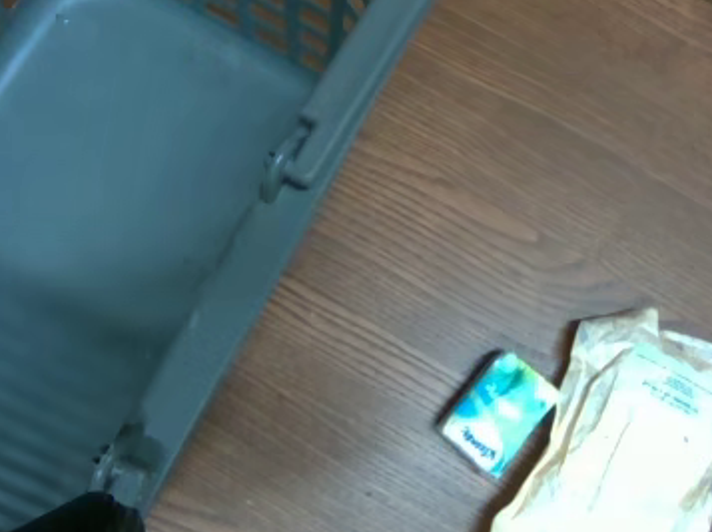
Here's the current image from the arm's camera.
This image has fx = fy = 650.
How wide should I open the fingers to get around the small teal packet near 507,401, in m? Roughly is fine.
0.05 metres
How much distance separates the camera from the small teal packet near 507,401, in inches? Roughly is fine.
17 inches
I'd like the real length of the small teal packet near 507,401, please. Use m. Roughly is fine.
0.07 metres
